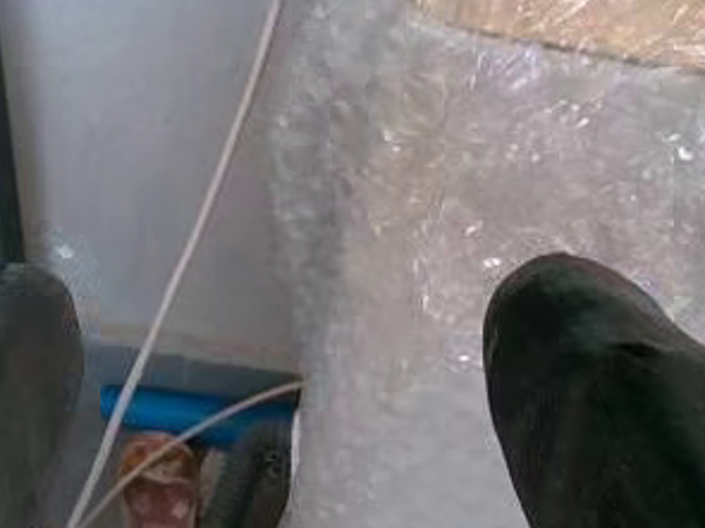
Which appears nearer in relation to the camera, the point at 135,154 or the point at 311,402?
the point at 311,402

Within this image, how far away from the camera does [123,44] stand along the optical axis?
2.678 feet

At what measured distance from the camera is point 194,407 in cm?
99.9

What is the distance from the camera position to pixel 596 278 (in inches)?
3.92

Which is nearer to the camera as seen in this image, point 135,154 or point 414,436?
point 414,436

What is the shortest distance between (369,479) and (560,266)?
13.5 cm

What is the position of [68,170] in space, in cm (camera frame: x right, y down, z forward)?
(-27.0, -8.8, 89.7)

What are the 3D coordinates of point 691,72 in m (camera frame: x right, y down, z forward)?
(0.049, -0.028, 0.150)

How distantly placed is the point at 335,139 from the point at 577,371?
0.375 ft

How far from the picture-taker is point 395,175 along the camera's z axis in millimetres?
180

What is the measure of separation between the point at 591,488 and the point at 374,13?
0.107 metres

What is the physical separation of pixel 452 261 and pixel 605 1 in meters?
0.054

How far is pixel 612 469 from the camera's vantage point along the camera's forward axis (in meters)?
0.078

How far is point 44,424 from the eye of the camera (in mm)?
86

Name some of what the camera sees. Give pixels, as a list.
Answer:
- thin white cable (216, 189)

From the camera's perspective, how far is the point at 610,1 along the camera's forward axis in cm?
15.1

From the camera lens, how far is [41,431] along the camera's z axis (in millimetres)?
85
